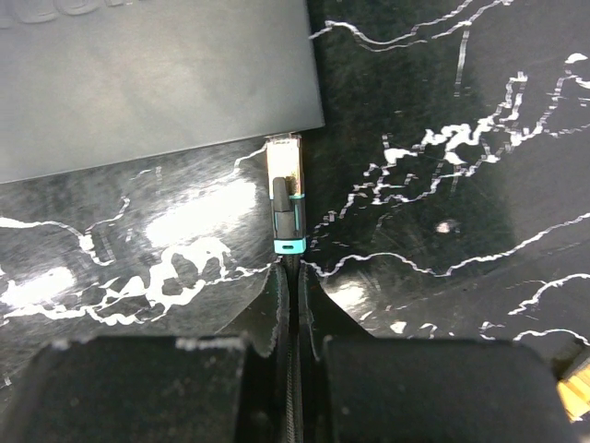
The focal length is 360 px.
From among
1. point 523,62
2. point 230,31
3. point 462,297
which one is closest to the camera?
point 230,31

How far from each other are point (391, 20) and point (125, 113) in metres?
0.10

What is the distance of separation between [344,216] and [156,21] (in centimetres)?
9.3

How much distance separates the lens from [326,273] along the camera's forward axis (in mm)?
155

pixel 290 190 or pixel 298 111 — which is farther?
pixel 290 190

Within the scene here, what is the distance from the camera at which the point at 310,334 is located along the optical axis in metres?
0.08

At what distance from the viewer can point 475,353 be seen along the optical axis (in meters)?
0.03

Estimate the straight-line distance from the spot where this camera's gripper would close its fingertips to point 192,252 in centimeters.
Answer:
4.4

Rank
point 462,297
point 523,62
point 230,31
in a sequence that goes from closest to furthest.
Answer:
point 230,31
point 523,62
point 462,297

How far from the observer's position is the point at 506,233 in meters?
0.15

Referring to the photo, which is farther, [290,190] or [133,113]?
[290,190]

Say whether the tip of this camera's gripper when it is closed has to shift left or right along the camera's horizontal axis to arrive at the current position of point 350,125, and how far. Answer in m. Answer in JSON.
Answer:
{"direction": "right", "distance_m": 0.022}

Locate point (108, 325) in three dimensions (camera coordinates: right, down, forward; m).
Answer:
(-0.087, 0.046, 0.164)

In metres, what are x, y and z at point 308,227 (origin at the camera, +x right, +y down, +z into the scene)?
(0.004, 0.001, 0.149)

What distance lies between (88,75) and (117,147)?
2.3 cm

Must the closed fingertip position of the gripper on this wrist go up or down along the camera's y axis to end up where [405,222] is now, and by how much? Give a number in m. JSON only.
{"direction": "up", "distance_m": 0.020}

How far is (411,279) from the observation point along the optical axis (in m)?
0.15

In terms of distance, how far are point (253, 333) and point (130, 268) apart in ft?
0.32

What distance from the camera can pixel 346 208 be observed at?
0.479 feet

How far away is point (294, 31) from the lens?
0.344ft

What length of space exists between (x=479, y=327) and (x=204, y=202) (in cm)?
13.3

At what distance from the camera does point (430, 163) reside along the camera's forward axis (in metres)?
0.14

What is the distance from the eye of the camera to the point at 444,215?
146mm

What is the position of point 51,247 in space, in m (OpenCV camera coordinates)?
(-0.106, 0.010, 0.154)

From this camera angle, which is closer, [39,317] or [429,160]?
[429,160]

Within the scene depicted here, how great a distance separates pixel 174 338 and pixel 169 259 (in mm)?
127

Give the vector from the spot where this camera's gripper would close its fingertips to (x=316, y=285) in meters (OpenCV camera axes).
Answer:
(0.008, 0.000, -0.031)
